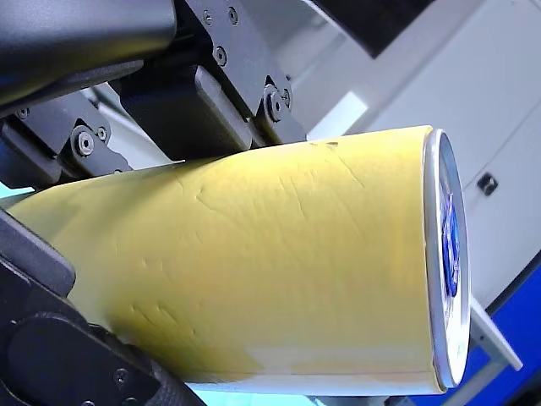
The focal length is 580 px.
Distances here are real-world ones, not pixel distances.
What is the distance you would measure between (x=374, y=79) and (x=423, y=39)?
1.042 ft

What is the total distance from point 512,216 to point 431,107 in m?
0.65

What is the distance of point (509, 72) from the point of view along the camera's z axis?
2.25 meters

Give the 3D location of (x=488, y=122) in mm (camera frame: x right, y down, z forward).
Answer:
(1180, -501, 2321)

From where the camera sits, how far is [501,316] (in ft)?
8.11

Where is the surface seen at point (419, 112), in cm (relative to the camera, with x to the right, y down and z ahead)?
(84.1, -52.7, 237.2)

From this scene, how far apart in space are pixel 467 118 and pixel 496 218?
1.588ft

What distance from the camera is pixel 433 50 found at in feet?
7.68

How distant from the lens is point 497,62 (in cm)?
225.4

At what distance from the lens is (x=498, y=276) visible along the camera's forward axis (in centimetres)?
245.1

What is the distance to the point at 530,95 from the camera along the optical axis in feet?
7.39

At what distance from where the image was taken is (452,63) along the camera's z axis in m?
2.30

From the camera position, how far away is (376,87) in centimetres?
249.7

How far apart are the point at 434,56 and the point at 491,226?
829mm

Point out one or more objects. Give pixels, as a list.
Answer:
- can (279, 254)
